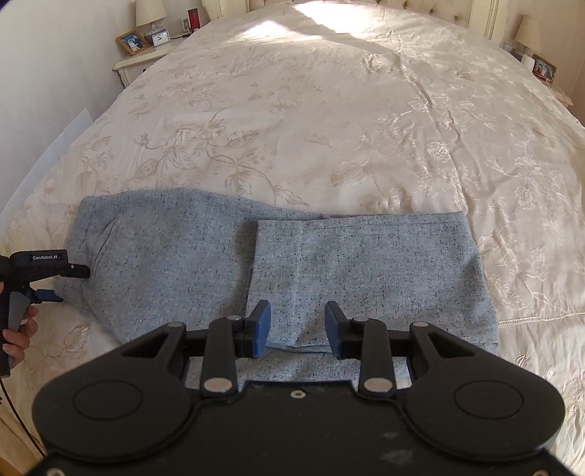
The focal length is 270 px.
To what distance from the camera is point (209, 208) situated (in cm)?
32.8

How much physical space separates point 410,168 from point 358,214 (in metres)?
0.13

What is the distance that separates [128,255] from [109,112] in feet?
1.90

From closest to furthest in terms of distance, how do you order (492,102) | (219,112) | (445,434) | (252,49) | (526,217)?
(445,434) < (526,217) < (219,112) < (492,102) < (252,49)

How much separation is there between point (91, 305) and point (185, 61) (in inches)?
34.87

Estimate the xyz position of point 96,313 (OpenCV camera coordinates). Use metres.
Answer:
(-0.247, 0.090, 0.251)

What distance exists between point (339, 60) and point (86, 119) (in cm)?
137.4

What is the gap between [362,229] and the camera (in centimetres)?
31.4

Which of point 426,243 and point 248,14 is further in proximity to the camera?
point 248,14

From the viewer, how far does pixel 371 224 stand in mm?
315

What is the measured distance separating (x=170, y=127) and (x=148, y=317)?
38.9cm

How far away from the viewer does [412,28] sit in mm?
912

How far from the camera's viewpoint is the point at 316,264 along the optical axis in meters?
0.30

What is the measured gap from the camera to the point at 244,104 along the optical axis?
51.2 cm

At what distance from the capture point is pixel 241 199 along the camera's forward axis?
1.099ft

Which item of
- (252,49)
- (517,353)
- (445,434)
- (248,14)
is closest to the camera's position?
(445,434)

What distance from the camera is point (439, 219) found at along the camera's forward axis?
0.32 m

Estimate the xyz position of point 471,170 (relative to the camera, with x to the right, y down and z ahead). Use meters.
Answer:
(0.301, -0.121, 0.400)

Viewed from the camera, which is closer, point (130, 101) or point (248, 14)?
point (130, 101)

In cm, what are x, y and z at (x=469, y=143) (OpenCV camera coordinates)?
(33.7, -19.1, 44.3)

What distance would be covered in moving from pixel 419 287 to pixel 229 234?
23.1 cm

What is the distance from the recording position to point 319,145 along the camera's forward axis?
42.3cm

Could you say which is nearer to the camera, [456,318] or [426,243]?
[456,318]
